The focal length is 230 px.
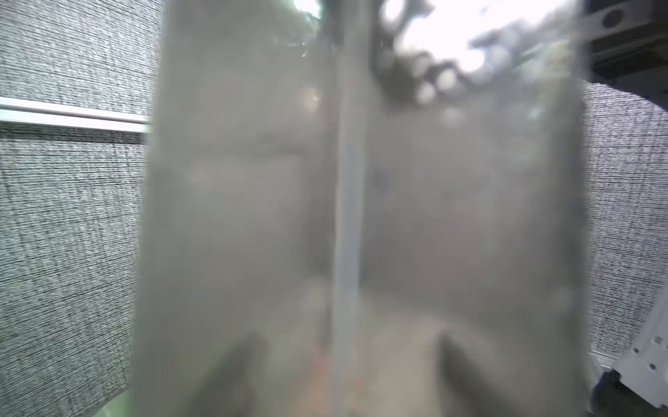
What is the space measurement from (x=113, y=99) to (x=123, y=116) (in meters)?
0.029

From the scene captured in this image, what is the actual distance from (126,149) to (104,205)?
0.100m

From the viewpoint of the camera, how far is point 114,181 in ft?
1.355

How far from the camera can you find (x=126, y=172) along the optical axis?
0.425 m

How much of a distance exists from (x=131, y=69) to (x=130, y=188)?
199 mm

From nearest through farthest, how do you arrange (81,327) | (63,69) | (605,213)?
(63,69), (81,327), (605,213)

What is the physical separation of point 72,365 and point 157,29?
22.71 inches

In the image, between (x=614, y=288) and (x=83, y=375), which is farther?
(x=614, y=288)

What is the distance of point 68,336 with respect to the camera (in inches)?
15.07

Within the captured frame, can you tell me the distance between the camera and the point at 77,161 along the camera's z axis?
37.1 centimetres

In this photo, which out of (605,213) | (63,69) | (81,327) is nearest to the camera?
(63,69)

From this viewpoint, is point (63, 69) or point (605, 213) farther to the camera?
point (605, 213)

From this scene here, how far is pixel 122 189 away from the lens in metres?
0.424

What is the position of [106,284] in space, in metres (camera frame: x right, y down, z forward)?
(-0.422, 0.123, 0.418)

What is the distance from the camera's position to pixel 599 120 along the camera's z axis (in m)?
0.475

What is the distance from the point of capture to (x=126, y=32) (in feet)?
1.318

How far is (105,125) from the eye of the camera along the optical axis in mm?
381

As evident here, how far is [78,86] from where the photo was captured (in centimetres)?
36.2

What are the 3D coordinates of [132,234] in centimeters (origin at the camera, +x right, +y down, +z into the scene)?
(-39.7, 4.0, 44.3)

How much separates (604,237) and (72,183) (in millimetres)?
992

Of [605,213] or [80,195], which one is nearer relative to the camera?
[80,195]

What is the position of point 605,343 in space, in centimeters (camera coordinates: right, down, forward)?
(57.7, 26.8, 50.3)

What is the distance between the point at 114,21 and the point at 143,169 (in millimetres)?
230
